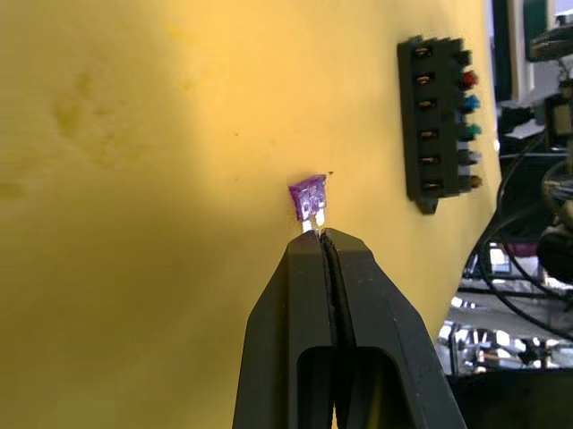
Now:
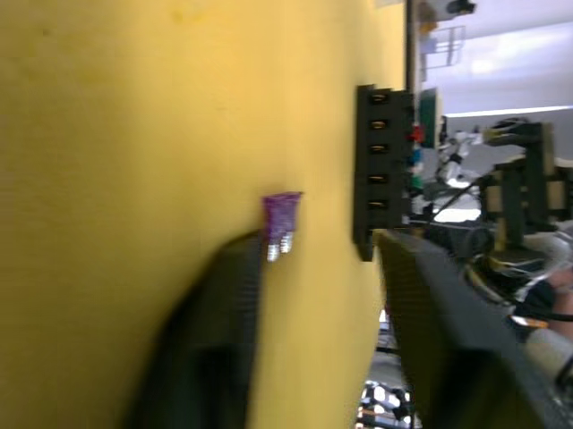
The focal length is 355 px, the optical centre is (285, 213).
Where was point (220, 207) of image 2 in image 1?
[247, 207]
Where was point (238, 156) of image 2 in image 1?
[258, 164]
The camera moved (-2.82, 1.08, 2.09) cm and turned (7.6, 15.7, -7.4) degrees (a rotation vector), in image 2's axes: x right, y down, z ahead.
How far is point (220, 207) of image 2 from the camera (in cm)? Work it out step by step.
In image 1: (247, 207)
Lens distortion: small
With the camera's turn undone = (247, 207) rotated by (-7.6, -15.7, 7.4) degrees = (141, 244)
Parallax in x = 141 − 220 = -79 px
Pixels from centre = 141 − 285 = -144 px
Depth = (focal length × move right − pixels from centre × move ahead) ÷ parallax = (355 × (-2.82) − (-144) × 2.09) ÷ (-79) = (-1001.1 − (-300.96)) ÷ (-79) = -700.14 ÷ (-79) = 8.9 cm
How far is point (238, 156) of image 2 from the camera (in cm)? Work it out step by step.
In image 1: (258, 164)
Lens distortion: small
With the camera's turn undone = (258, 164) rotated by (-7.6, -15.7, 7.4) degrees = (160, 200)
Parallax in x = 160 − 238 = -78 px
Pixels from centre = 160 − 285 = -125 px
Depth = (focal length × move right − pixels from centre × move ahead) ÷ parallax = (355 × (-2.82) − (-125) × 2.09) ÷ (-78) = (-1001.1 − (-261.25)) ÷ (-78) = -739.85 ÷ (-78) = 9.5 cm
